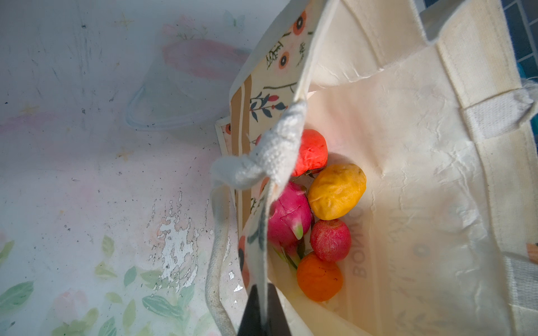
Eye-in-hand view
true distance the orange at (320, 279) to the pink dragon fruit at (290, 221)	8.2 cm
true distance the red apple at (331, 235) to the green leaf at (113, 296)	32.5 cm
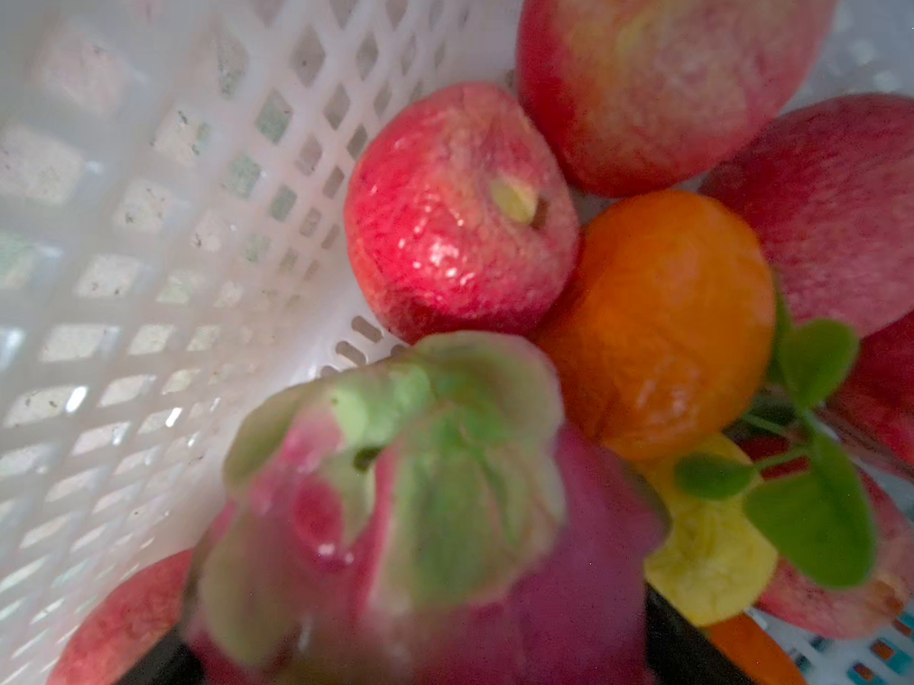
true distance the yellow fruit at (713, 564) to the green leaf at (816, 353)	5.5 cm
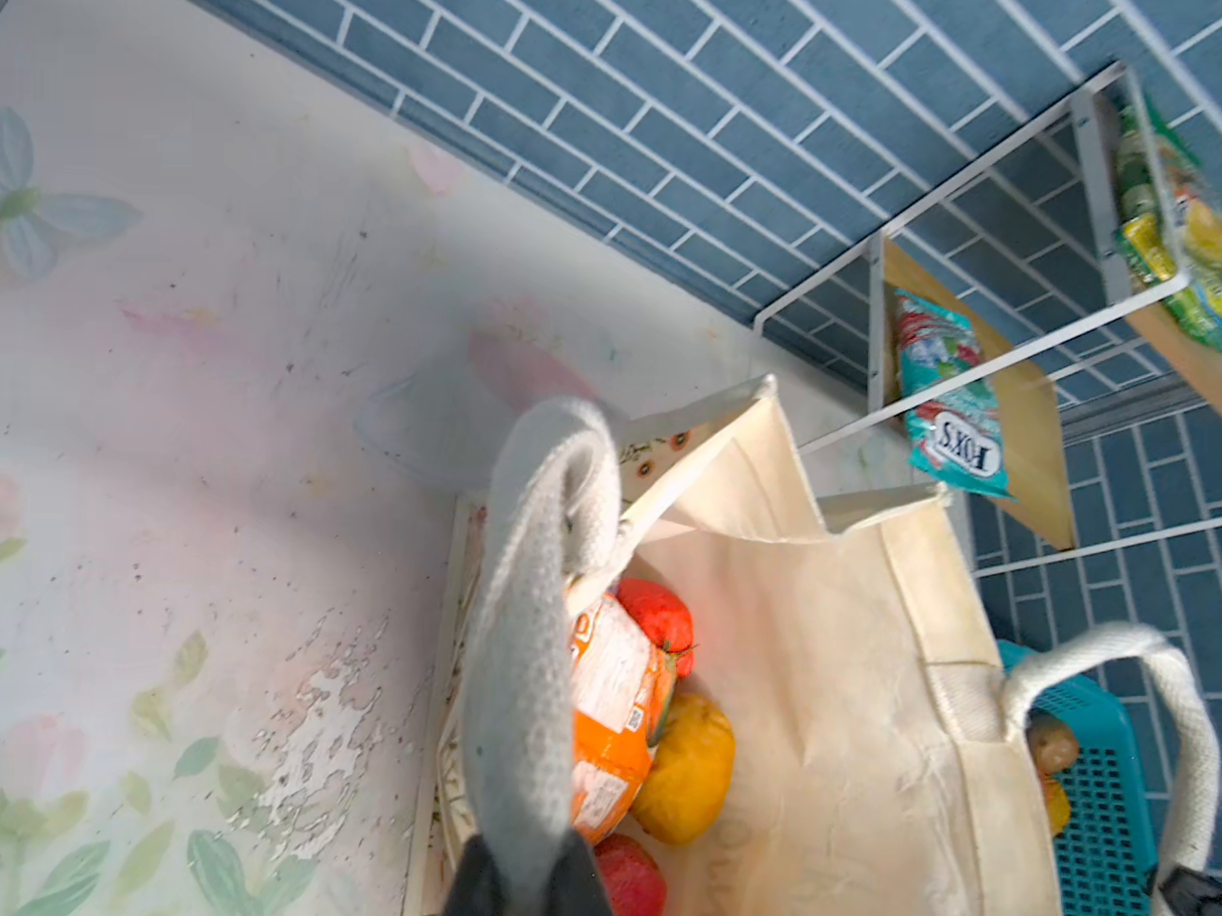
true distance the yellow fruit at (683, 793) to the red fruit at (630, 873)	5.5 cm
